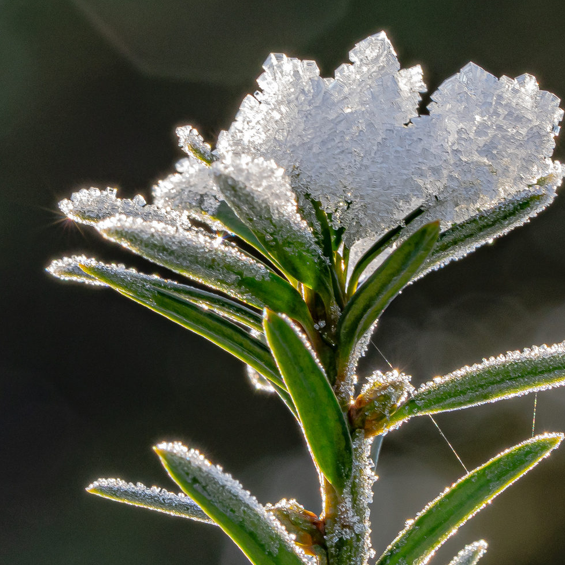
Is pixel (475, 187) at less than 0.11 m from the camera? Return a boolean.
True
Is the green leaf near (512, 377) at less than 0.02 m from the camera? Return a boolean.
False
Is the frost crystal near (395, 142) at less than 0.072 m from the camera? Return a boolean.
True
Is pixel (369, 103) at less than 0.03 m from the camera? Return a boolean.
False
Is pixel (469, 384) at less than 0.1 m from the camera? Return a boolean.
True
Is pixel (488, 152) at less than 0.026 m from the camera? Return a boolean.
False
